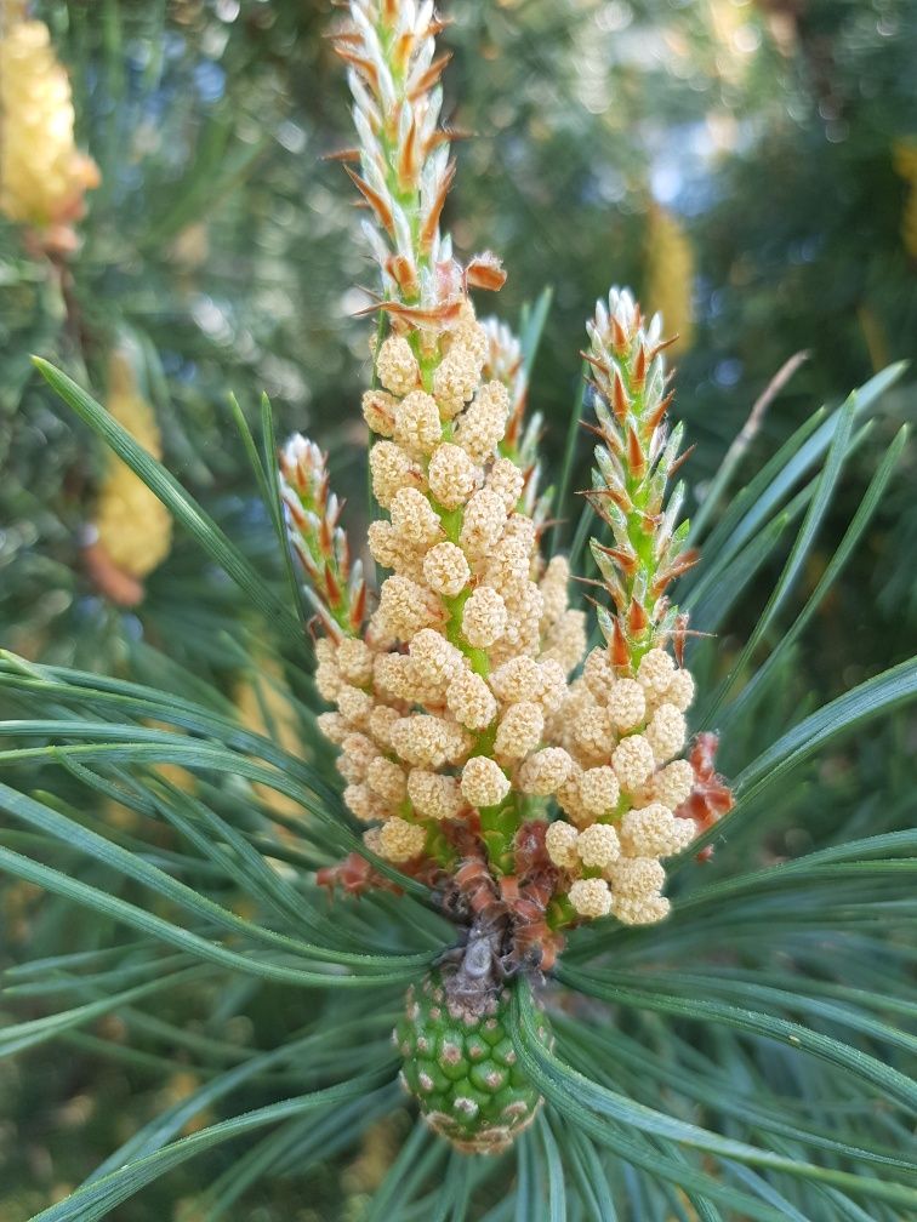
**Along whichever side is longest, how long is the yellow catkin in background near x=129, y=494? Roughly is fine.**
4 cm

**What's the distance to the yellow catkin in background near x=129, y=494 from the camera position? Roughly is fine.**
29 cm

